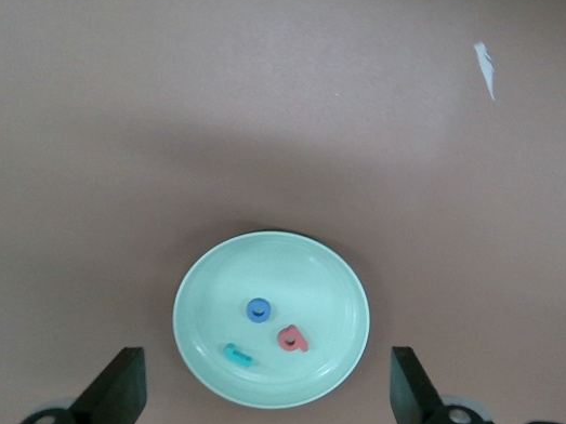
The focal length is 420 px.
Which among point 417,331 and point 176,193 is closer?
point 176,193

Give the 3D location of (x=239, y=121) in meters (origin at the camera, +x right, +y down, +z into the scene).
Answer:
(-0.041, -0.087, 0.402)

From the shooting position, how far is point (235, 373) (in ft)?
1.505

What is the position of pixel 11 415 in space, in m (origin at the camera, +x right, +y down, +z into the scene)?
(-0.309, 0.232, 0.491)

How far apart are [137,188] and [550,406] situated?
51.3 centimetres

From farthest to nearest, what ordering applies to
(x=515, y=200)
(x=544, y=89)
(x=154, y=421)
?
(x=154, y=421) → (x=515, y=200) → (x=544, y=89)

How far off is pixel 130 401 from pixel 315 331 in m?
0.329

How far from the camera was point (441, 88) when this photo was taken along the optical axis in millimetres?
390

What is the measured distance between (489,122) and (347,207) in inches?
6.28

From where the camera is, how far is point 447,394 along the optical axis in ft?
1.546

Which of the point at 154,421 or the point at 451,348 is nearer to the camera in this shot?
the point at 451,348

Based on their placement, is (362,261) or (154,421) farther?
(154,421)

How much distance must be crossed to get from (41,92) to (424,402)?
42.6 cm

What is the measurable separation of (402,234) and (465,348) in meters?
0.153

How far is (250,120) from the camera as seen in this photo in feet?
1.318

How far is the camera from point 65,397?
0.483m

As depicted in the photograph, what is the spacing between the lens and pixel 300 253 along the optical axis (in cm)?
42.8

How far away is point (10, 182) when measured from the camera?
423 millimetres

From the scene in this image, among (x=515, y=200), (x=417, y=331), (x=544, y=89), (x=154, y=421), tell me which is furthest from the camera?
(x=154, y=421)

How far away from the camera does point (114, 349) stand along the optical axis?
1.532 ft

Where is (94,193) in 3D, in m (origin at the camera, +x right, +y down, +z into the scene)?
(-0.188, -0.019, 0.423)

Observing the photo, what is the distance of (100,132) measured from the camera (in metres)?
0.408

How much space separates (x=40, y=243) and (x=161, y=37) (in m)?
0.244
